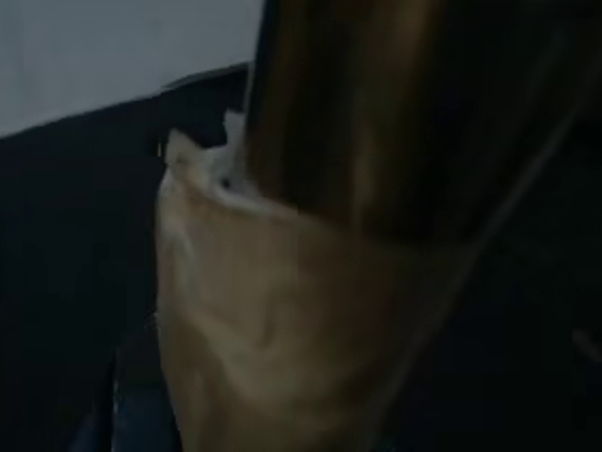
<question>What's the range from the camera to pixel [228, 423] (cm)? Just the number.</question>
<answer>6.0</answer>
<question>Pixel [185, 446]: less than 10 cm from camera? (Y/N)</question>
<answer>Y.</answer>
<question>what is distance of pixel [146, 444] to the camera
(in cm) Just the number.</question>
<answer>7.1</answer>
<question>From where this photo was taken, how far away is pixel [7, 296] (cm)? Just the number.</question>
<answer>81.5</answer>
